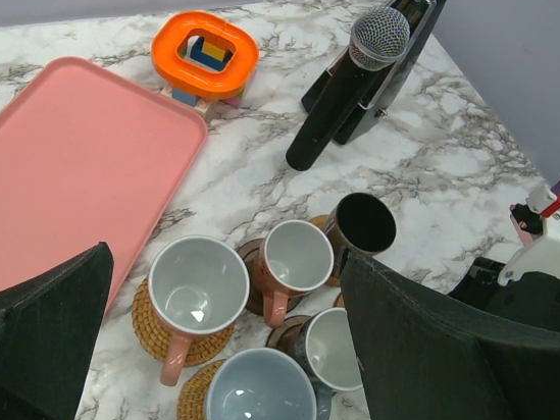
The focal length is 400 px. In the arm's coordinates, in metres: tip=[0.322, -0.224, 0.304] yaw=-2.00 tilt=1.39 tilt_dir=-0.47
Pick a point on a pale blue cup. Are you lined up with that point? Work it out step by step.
Pale blue cup: at (260, 401)
Spot straight below the gripper: (175, 346)
Gap right in the picture ≈ 0.083 m
Gap up in the picture ≈ -0.036 m
Picture right, in the arm's axes = (cos(yaw), sin(yaw)) = (cos(-2.00), sin(-2.00)) = (-0.416, -0.909)
Picture up, in the arm's axes = (-sin(yaw), cos(yaw)) = (0.909, -0.416)
Move = gap right × picture right + gap up × picture up = 0.083 × (-0.416, -0.909) + (-0.036) × (0.909, -0.416) = (-0.067, -0.060) m
Goal = tip + move = (0.322, -0.224) + (-0.067, -0.060) = (0.255, -0.284) m
Length of the move = √((-0.067)² + (-0.060)²) = 0.090 m
Lined up (within 0.02 m)? 0.090 ≥ 0.02, so no
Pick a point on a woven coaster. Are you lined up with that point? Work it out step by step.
Woven coaster: at (153, 336)
Spot straight below the gripper: (175, 346)
Gap right in the picture ≈ -0.016 m
Gap up in the picture ≈ 0.022 m
Picture right, in the arm's axes = (cos(yaw), sin(yaw)) = (cos(-2.00), sin(-2.00)) = (-0.416, -0.909)
Picture up, in the arm's axes = (-sin(yaw), cos(yaw)) = (0.909, -0.416)
Move = gap right × picture right + gap up × picture up = -0.016 × (-0.416, -0.909) + 0.022 × (0.909, -0.416) = (0.027, 0.005) m
Goal = tip + move = (0.322, -0.224) + (0.027, 0.005) = (0.349, -0.219) m
Length of the move = √(0.027² + 0.005²) = 0.027 m
Lined up (within 0.02 m)? 0.027 ≥ 0.02, so no
